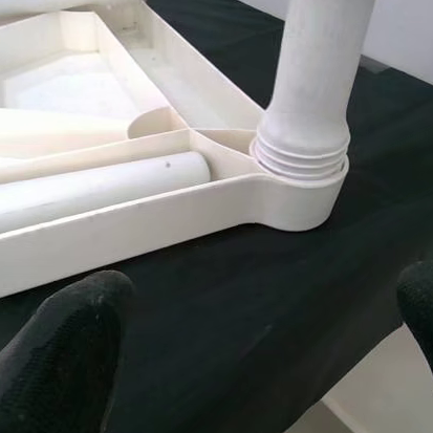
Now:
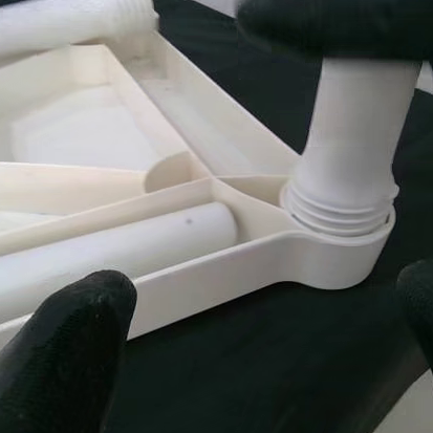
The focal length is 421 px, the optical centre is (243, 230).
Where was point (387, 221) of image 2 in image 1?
[342, 168]
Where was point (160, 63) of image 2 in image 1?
[148, 33]
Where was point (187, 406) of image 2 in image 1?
[159, 320]
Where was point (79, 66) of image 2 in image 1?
[70, 31]
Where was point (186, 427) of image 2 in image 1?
[157, 336]
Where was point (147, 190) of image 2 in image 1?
[130, 136]
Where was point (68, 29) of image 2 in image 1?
out of view
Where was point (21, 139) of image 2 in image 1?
[14, 95]
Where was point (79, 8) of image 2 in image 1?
out of view
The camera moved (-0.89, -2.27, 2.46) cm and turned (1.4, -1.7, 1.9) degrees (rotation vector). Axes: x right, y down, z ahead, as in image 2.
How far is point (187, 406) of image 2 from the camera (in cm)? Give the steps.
Match in image 1: (159, 320)
Lens distortion: small
Corrected for the turn = (159, 320) rotated by (-1.4, 1.7, -1.9) degrees = (175, 333)
Parallax in y = 333 - 406 = -73 px
Pixels from centre = 333 - 230 = 103 px
Depth = (focal length · move down - pixels from centre · move ahead) / parallax = (421 · (-2.27) - 103 · 2.46) / (-73) = (-955.67 - 253.38) / (-73) = -1209.05 / (-73) = 16.6 cm
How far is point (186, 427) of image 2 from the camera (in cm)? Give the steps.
Match in image 1: (157, 336)
Lens distortion: small
Corrected for the turn = (157, 336) rotated by (-1.4, 1.7, -1.9) degrees = (173, 349)
Parallax in y = 349 - 427 = -78 px
Pixels from centre = 349 - 230 = 119 px
Depth = (focal length · move down - pixels from centre · move ahead) / parallax = (421 · (-2.27) - 119 · 2.46) / (-78) = (-955.67 - 292.74) / (-78) = -1248.41 / (-78) = 16.0 cm
